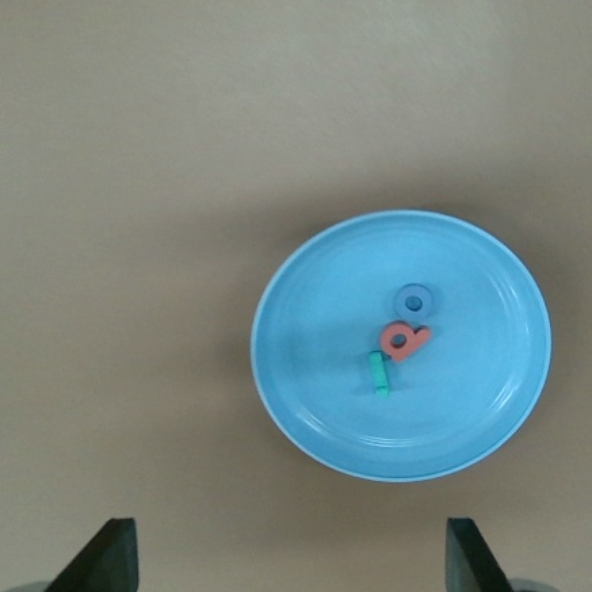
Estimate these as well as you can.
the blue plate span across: 19.5 cm.
